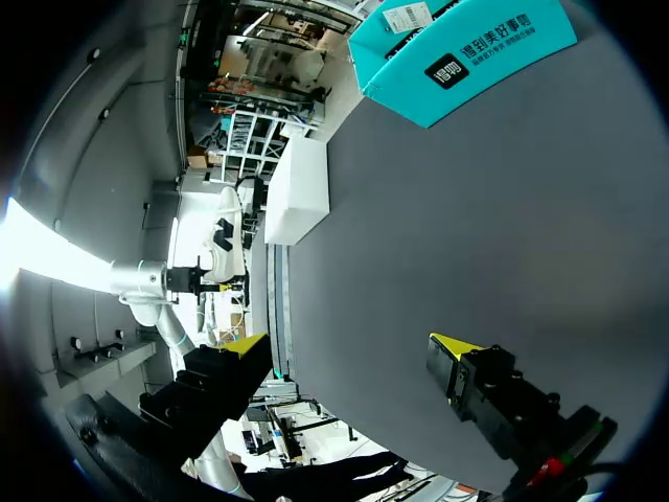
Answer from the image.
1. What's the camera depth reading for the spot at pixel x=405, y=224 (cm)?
41.1 centimeters.
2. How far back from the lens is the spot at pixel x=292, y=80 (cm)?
339.9 centimeters from the camera.
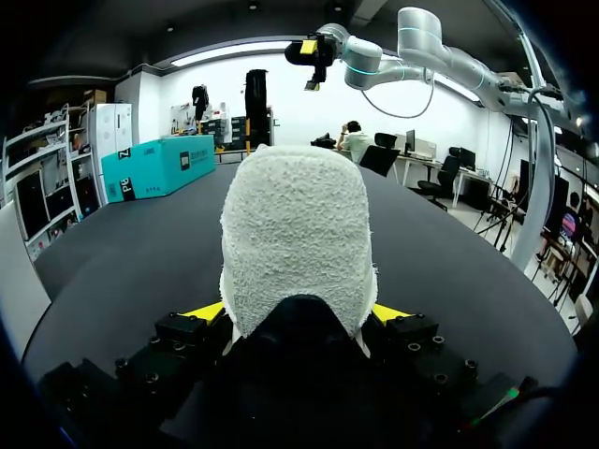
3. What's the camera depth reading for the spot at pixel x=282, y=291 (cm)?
7.2 centimeters.
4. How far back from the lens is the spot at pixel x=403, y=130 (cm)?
287.4 centimeters from the camera.
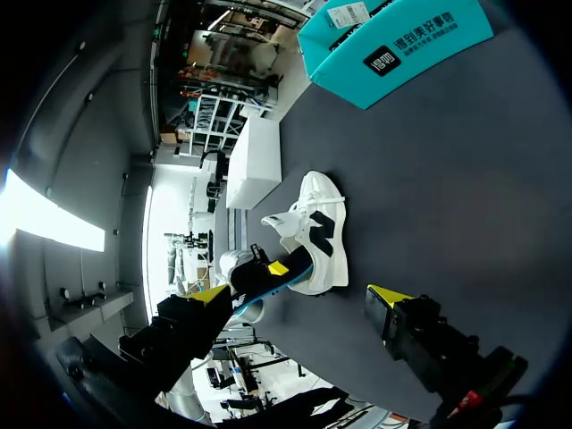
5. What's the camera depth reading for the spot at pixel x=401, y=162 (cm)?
29.0 centimeters.
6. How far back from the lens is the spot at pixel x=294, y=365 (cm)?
194.1 centimeters from the camera.
